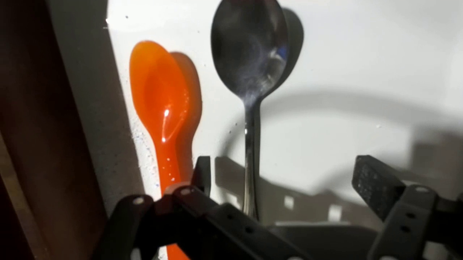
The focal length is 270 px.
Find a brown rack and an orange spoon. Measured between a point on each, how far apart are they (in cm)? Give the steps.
Brown rack: pixel (54, 144), depth: about 14.5 cm
Orange spoon: pixel (156, 90), depth: about 15.0 cm
Gap across the image: about 6.2 cm
Depth gap = 15.0 - 14.5 = 0.5 cm
Straight-line distance = sqrt(gap across the image^2 + depth gap^2) = sqrt(6.2^2 + 0.5^2) = 6.2 cm
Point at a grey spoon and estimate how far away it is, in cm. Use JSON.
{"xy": [249, 47], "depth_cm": 14.0}
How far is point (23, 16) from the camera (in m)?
0.131
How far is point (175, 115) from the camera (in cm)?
15.3
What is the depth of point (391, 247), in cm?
7.4
